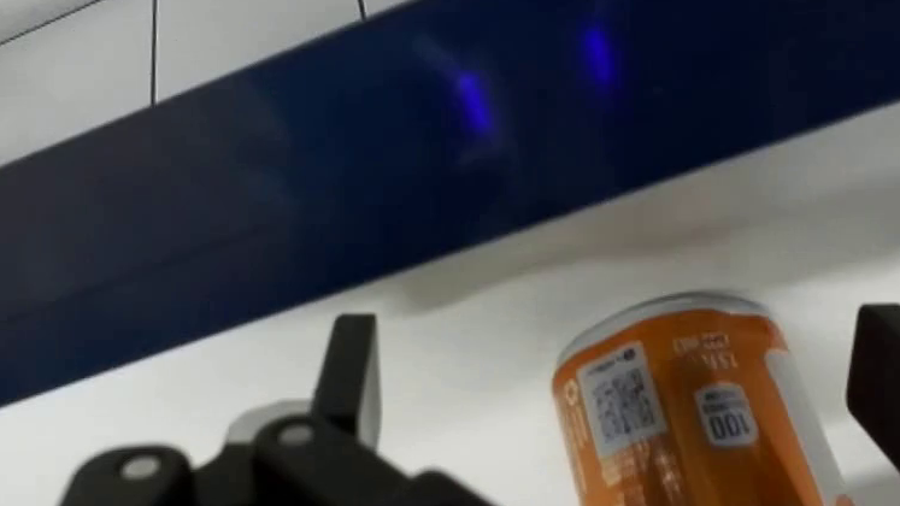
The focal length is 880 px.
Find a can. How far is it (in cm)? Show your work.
Position in the image: (695, 437)
Opposite edges: (571, 463), (809, 404)
Apparent span = sqrt((809 - 571)**2 + (463 - 404)**2) = 245 px
True span ~ 5.2 cm
Depth = focal length * true span / apparent span = 880 * 5.2 / 245 = 18.7 cm
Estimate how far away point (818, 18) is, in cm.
17.1
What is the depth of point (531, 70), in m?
0.189
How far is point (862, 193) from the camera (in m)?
0.178
